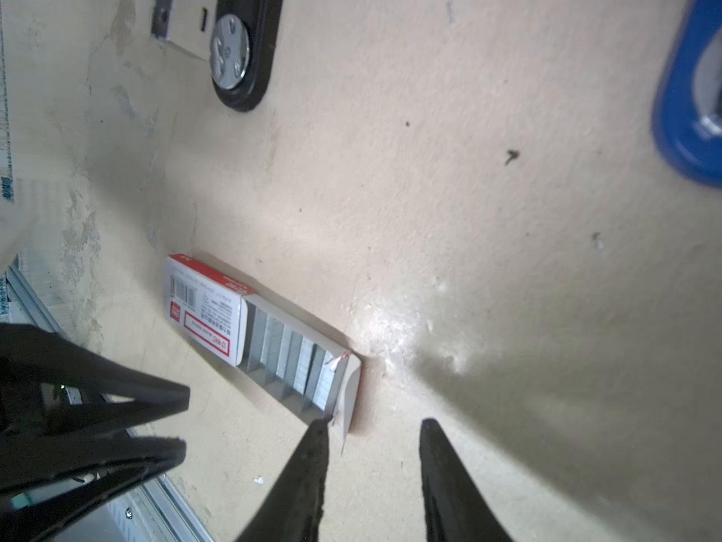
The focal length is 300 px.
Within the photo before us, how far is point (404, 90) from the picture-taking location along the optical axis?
0.351 feet

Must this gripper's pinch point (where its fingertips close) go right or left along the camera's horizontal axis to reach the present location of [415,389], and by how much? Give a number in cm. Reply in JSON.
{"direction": "right", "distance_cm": 1.8}

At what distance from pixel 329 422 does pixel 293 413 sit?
0.018 meters

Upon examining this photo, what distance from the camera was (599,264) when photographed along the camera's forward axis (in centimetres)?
8.2

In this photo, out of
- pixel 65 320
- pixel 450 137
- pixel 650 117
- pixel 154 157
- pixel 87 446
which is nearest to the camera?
pixel 650 117

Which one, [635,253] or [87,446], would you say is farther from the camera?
[87,446]

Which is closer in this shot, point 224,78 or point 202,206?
point 224,78

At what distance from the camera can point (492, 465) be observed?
10.6cm

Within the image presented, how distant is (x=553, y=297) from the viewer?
0.089 meters

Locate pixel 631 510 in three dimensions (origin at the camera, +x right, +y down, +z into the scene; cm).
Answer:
(7.8, 6.4, 8.5)

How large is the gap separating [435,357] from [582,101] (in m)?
0.087

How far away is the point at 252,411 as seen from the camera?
181 mm

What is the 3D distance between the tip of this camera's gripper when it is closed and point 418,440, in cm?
3.5

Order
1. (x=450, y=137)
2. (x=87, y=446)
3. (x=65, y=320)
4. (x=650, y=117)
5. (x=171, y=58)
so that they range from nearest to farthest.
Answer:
1. (x=650, y=117)
2. (x=450, y=137)
3. (x=87, y=446)
4. (x=171, y=58)
5. (x=65, y=320)

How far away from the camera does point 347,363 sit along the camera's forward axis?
133mm

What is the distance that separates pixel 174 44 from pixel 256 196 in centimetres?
10.8

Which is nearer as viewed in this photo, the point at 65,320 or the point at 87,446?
the point at 87,446

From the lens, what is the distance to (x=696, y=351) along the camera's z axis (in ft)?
0.240

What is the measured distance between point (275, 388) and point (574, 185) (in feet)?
0.485

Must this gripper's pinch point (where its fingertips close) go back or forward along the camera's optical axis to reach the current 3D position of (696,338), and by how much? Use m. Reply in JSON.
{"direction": "back", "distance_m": 0.022}

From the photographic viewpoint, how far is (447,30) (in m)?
0.097

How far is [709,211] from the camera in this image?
0.069 m

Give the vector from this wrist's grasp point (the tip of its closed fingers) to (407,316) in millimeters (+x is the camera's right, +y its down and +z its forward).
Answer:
(15, -33, 22)

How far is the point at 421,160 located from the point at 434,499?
0.315ft

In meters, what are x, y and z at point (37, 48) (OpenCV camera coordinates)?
(-0.317, -0.205, 0.311)

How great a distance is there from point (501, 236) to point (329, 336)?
0.084 meters

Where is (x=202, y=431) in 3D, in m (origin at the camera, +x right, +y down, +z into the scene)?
(-0.109, 0.104, 0.217)
